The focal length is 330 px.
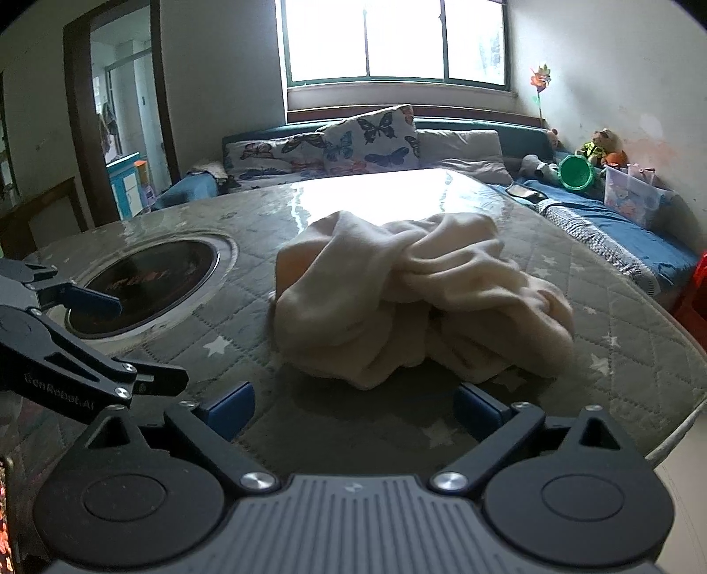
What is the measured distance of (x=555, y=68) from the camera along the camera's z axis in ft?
5.738

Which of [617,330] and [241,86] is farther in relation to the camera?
[241,86]

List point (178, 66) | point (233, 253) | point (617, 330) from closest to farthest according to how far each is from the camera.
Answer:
1. point (617, 330)
2. point (233, 253)
3. point (178, 66)

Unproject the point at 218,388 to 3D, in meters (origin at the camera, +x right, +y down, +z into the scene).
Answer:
(-0.100, 0.061, 0.224)

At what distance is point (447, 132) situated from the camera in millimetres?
1838

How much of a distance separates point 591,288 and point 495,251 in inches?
6.86

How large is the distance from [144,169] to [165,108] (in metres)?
1.920

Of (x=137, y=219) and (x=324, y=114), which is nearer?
(x=137, y=219)

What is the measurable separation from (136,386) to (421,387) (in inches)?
7.02

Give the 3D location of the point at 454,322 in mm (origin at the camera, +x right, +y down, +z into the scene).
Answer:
(70, 11, 218)

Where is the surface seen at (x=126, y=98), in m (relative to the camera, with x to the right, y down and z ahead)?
(-2.986, -2.740, 2.879)

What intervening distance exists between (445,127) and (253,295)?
7.038 feet

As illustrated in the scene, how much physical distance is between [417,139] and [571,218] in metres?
1.045

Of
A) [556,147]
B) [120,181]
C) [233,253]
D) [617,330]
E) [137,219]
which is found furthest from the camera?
[120,181]

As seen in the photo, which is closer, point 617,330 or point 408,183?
point 617,330

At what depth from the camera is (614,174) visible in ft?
4.366

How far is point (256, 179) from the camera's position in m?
1.719

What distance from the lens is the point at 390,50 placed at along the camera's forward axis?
7.335 ft

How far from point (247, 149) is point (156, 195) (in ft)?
9.625

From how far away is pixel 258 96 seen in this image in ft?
5.762

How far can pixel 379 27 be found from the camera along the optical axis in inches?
81.99

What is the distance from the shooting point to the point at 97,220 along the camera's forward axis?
78.53 inches

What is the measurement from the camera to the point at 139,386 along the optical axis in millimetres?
146
